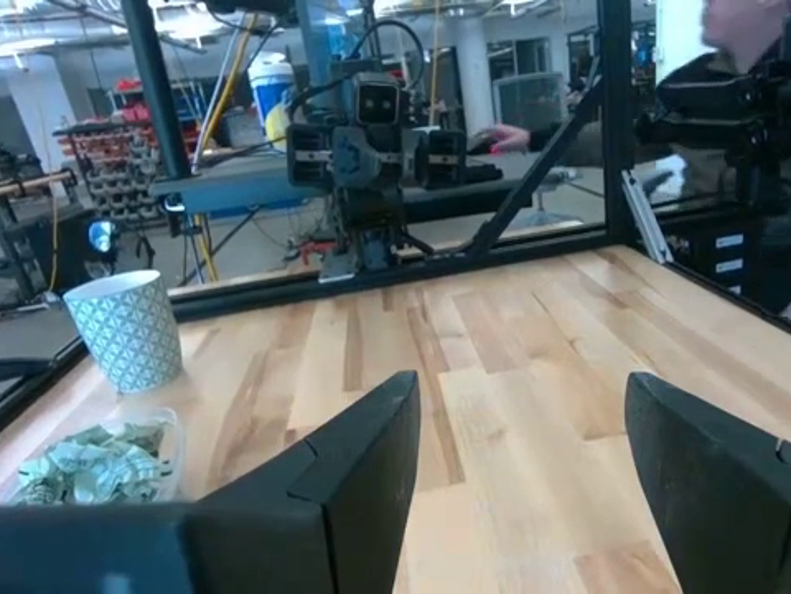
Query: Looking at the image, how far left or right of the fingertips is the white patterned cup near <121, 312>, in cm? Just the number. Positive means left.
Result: +29.6
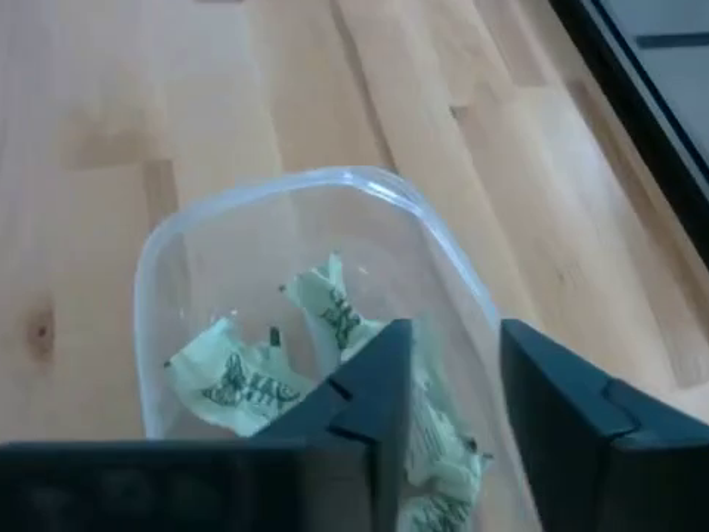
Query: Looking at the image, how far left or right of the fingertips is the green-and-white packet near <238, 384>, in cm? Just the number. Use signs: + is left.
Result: +6.5
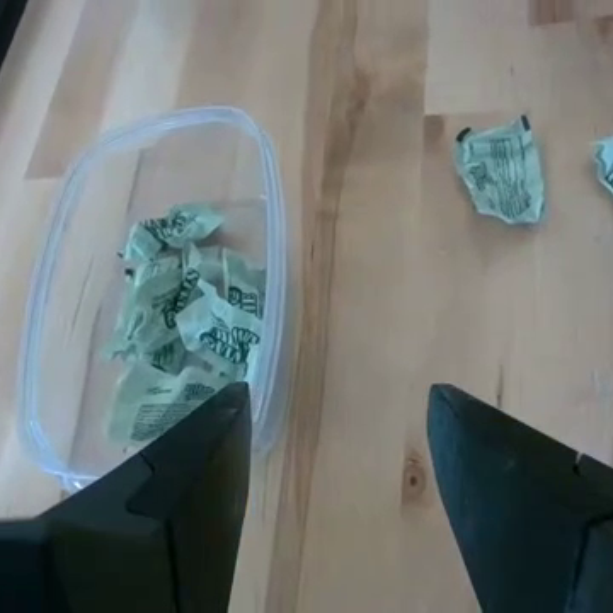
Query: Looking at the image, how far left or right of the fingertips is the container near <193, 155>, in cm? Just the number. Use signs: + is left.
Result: +6.0
